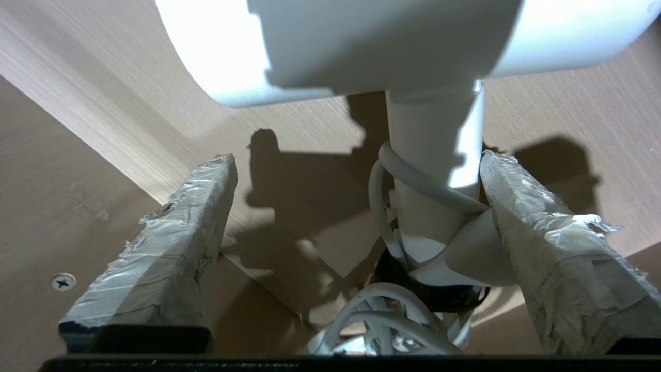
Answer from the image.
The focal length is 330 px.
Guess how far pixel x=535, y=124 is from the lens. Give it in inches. 5.4 inches.
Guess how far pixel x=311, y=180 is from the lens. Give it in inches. 6.4 inches.
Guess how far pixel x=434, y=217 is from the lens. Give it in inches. 4.3 inches.
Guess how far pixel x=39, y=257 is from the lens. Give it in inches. 5.0 inches.
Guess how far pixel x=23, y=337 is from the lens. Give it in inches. 4.4 inches.
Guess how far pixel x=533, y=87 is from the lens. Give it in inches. 5.1 inches.
